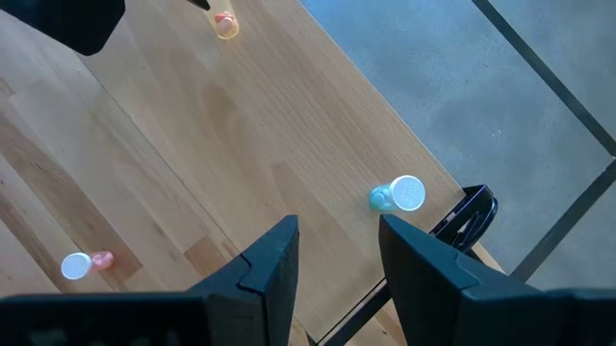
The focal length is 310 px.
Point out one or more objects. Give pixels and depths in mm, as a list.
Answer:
- pale green bottle (397,195): 228 mm

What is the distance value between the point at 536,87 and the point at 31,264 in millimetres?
1857

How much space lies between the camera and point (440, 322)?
67mm

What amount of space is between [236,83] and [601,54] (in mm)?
2070

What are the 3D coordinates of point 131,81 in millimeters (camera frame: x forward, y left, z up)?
(275, 163, 83)

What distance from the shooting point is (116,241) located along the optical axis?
387mm

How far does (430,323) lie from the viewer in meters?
0.072

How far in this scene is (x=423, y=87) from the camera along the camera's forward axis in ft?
4.547

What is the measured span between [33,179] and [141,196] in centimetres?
13.1

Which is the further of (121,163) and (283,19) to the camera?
(121,163)

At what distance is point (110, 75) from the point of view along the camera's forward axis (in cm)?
27.3

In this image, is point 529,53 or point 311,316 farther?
point 529,53

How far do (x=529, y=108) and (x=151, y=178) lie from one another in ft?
5.380

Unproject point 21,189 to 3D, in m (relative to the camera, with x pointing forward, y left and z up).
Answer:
(0.380, 0.361, -0.019)

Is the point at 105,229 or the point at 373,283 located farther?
the point at 105,229

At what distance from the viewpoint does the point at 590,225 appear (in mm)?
1401

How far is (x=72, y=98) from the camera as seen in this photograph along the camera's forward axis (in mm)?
406

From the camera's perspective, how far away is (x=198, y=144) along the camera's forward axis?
275mm
